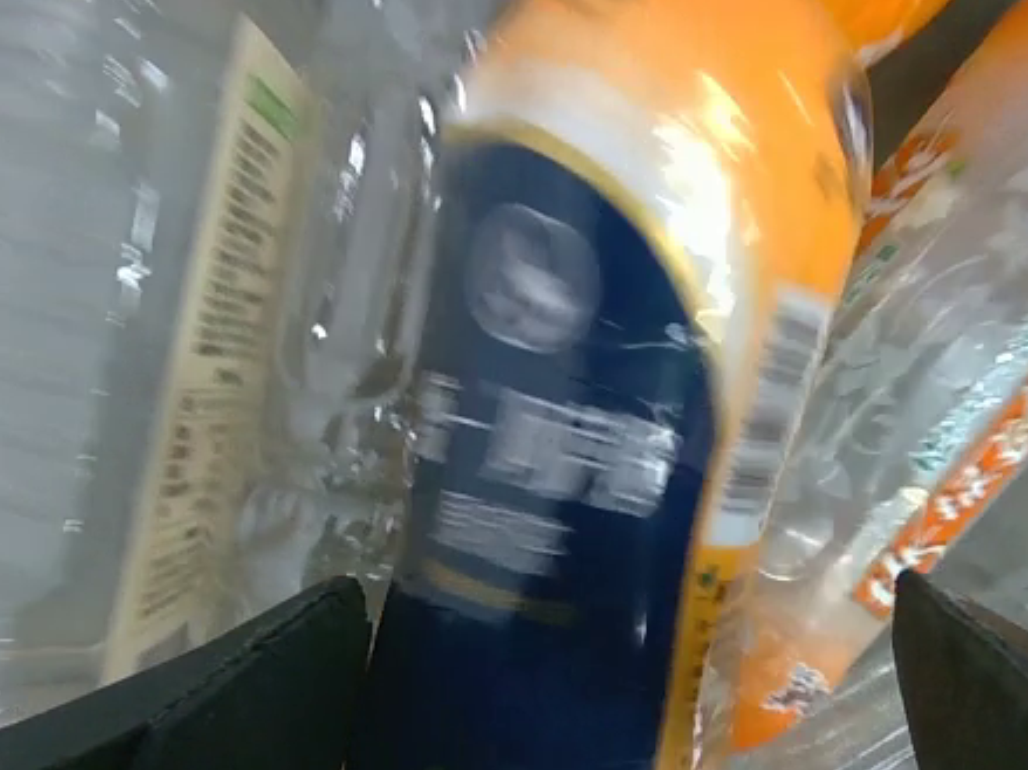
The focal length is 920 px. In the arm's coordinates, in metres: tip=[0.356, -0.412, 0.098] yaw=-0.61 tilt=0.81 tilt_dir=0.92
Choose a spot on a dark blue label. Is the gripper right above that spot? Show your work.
Dark blue label: at (563, 504)
Going straight down, the gripper lands at: (626, 599)
Gap right in the image ≈ -0.008 m
Gap up in the image ≈ 0.019 m
Image right, in the arm's axes = (cos(yaw), sin(yaw)) = (cos(-0.61), sin(-0.61)) = (0.820, -0.573)
Image up, in the arm's axes = (-sin(yaw), cos(yaw)) = (0.573, 0.820)
Move = gap right × image right + gap up × image up = -0.008 × (0.820, -0.573) + 0.019 × (0.573, 0.820) = (0.004, 0.020) m
Target = tip + move = (0.356, -0.412) + (0.004, 0.020) = (0.360, -0.392) m
Length of the move = √(0.004² + 0.020²) = 0.02040 m
Lined up (within 0.02 m)? 0.02040 ≥ 0.02, so no
